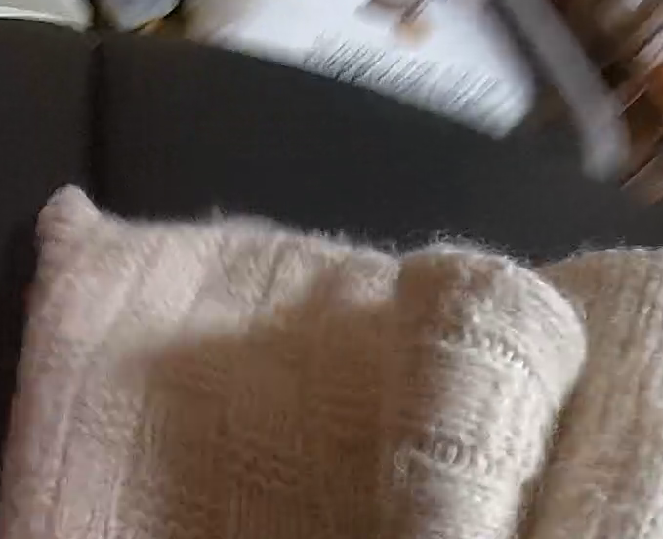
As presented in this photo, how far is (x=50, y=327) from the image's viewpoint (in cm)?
17.5

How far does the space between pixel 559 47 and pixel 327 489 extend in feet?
2.93

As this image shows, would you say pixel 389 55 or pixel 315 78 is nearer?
pixel 315 78

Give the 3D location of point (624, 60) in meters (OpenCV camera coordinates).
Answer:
(0.573, -0.481, 1.122)

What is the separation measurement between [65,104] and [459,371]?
31.7 centimetres

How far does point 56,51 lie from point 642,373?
0.38 m

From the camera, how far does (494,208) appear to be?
47.9 centimetres

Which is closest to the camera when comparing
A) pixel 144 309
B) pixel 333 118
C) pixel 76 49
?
pixel 144 309

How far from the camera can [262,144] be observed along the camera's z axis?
38.5 centimetres

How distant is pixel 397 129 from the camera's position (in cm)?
47.0

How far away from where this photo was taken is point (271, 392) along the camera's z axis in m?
0.15

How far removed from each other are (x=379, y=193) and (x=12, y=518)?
0.32 metres

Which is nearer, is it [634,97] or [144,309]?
[144,309]

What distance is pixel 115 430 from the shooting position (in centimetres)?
15.4

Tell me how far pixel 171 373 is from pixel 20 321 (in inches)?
5.04

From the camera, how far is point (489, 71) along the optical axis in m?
0.80

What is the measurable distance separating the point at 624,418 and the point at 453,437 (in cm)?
3.0

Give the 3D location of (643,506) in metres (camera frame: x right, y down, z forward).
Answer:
(0.048, 0.036, 0.079)

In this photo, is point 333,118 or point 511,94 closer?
point 333,118

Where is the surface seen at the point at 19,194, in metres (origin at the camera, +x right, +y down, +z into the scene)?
(-0.163, -0.048, 0.281)

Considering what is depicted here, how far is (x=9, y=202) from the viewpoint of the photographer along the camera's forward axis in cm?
27.6

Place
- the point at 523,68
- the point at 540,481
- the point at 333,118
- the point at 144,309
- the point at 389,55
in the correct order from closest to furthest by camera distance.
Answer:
the point at 540,481, the point at 144,309, the point at 333,118, the point at 389,55, the point at 523,68

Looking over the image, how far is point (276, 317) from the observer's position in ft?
0.57
